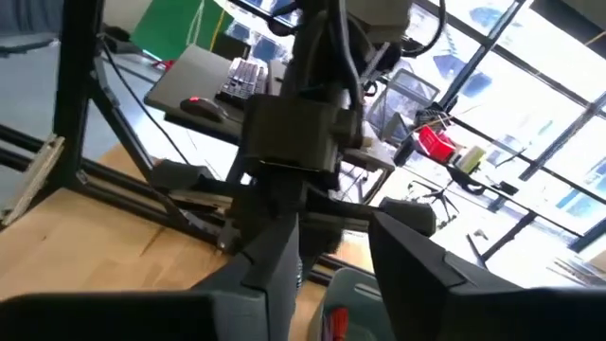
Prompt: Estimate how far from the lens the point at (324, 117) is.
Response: 0.15 m

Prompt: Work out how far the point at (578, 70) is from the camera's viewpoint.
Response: 3.37 m

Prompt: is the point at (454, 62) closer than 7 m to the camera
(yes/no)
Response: Yes

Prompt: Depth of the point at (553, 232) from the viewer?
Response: 4.03 m

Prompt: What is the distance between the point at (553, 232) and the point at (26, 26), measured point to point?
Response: 6.02 m

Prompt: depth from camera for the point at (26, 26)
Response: 2.40 m

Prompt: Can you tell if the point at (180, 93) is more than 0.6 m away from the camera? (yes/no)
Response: Yes

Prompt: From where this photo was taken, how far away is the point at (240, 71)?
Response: 1.22 m

